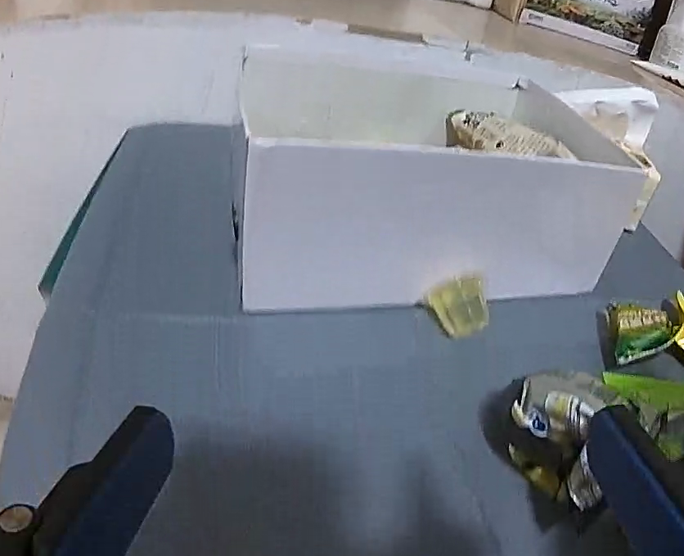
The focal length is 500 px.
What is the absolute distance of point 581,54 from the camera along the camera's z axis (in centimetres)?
64.0

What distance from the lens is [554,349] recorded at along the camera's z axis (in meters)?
0.33

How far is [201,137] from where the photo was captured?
19.78 inches

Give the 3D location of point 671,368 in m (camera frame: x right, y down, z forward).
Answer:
(0.252, 0.073, 0.324)

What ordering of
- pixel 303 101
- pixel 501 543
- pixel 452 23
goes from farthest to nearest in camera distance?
pixel 452 23, pixel 303 101, pixel 501 543

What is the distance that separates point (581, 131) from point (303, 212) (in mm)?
266

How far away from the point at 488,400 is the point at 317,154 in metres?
0.17

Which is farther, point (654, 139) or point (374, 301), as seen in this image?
point (654, 139)

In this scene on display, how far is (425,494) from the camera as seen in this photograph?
9.24 inches

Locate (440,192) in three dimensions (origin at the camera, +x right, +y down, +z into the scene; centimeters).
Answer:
(5.7, -4.9, 28.4)

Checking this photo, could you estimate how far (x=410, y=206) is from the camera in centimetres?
28.7

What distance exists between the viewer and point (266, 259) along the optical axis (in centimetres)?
29.4

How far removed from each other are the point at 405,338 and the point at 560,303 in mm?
141

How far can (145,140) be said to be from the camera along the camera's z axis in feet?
1.59

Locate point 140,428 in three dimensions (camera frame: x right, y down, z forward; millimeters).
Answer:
(-43, 31, 96)

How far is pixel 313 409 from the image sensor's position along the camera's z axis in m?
0.27

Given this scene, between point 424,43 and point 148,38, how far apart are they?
300mm

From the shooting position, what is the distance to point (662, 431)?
0.756 feet

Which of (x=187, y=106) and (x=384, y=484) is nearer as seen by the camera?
(x=384, y=484)

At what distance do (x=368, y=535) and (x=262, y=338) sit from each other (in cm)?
13.5

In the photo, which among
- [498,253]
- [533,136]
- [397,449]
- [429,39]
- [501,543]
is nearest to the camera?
[501,543]

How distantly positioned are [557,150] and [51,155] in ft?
1.79

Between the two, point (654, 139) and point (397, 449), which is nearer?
point (397, 449)
